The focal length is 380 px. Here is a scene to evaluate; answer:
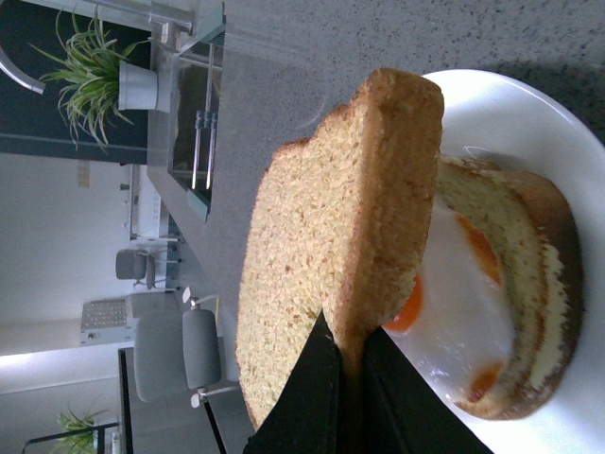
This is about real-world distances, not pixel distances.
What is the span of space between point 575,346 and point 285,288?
104mm

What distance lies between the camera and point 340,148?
0.322ft

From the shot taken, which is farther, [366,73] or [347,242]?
[366,73]

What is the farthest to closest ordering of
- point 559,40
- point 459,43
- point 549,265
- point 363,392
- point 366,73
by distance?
1. point 366,73
2. point 459,43
3. point 559,40
4. point 549,265
5. point 363,392

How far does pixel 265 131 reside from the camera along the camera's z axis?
455 millimetres

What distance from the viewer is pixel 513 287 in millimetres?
130

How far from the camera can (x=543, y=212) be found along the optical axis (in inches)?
5.02

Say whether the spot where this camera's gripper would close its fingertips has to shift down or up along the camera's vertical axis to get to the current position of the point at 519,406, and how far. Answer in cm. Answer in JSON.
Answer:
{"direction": "down", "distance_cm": 4.0}

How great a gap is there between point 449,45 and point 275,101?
0.255 m

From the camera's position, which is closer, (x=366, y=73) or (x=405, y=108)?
(x=405, y=108)

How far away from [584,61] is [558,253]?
0.077m

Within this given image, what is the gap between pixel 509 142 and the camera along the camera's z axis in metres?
0.159

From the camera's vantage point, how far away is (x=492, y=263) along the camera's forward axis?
13.3cm

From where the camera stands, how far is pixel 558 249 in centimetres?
12.6

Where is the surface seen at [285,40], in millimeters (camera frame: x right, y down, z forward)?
(-19, -204, 399)

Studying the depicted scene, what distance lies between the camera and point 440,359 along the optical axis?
0.460 feet

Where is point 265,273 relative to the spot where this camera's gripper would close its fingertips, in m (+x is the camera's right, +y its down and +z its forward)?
(-0.024, -0.004, 0.065)

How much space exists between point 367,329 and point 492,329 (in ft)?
0.239

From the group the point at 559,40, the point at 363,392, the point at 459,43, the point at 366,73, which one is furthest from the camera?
the point at 366,73

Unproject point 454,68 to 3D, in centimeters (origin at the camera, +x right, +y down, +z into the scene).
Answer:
(8.0, -8.6, 19.8)

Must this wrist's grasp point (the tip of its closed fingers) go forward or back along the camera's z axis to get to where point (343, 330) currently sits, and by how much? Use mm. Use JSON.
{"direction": "back", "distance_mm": 20}

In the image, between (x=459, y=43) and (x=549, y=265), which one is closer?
(x=549, y=265)

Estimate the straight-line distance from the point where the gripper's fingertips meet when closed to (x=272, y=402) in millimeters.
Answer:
50

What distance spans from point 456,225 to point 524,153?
0.047 meters

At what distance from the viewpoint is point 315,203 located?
0.115 metres

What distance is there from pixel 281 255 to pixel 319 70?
0.240m

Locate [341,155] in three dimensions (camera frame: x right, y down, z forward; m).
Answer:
(0.010, -0.019, 0.096)
